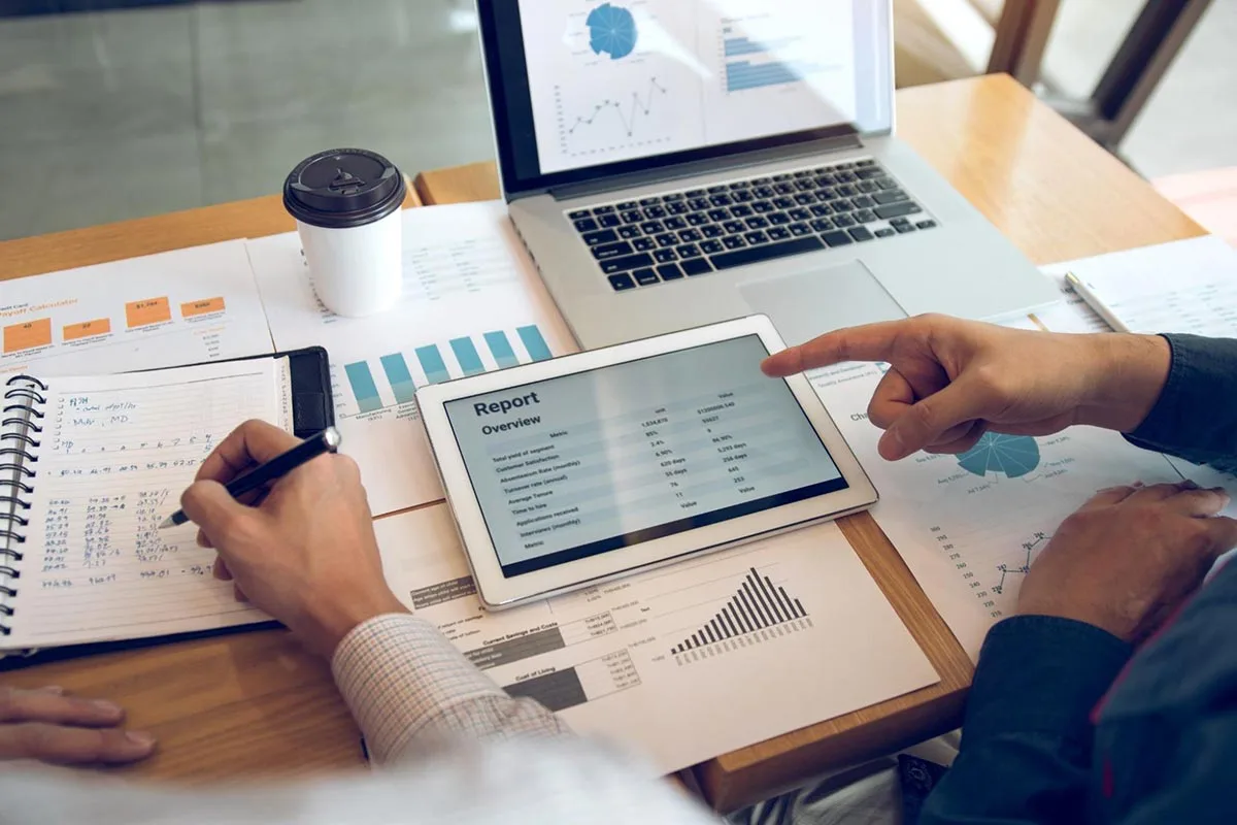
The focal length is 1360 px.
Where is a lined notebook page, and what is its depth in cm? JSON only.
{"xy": [129, 500], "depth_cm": 77.8}
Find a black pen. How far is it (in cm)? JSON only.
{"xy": [272, 469], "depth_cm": 74.9}
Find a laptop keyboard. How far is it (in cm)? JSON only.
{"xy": [746, 223], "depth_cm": 100.6}
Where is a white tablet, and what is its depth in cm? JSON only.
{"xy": [632, 460], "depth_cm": 81.3}
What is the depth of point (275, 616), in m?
0.729
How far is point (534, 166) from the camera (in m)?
0.992
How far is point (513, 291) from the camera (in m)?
0.960
